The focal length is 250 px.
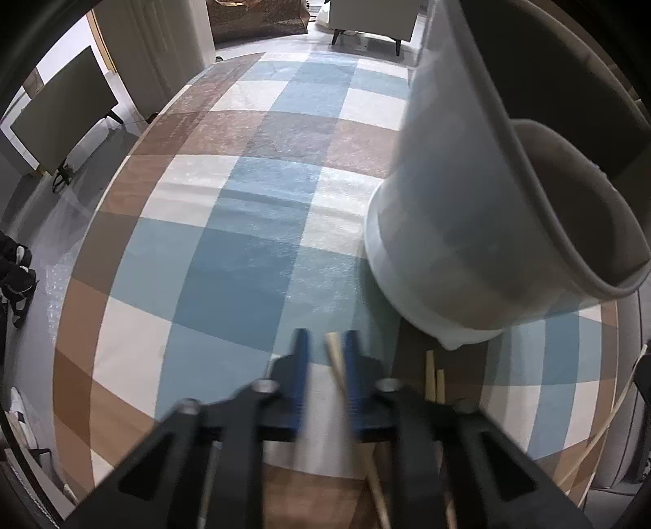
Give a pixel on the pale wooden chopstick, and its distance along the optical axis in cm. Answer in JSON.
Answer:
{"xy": [337, 358], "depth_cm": 12.3}

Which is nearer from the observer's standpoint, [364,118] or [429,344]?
[429,344]

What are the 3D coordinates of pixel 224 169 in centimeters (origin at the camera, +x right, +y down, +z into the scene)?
(-7.3, -7.8, 16.0)

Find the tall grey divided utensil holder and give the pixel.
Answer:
(468, 228)

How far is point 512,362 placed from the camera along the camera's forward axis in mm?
127

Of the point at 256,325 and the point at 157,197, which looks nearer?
the point at 256,325

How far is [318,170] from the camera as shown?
162 millimetres

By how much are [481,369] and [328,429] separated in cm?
9.8

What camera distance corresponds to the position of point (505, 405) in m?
0.117

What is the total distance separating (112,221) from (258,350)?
16.0 cm

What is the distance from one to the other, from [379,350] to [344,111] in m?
0.196

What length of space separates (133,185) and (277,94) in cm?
15.7

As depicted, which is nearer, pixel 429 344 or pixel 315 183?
pixel 429 344

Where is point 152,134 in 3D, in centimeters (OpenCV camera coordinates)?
(-17.1, -14.2, 17.4)

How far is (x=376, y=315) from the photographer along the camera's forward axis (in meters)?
0.133

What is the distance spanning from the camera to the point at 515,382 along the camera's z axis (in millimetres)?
123

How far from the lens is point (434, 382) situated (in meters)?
0.122

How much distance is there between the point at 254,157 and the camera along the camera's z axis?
0.538 feet

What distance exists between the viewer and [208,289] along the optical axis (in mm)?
132
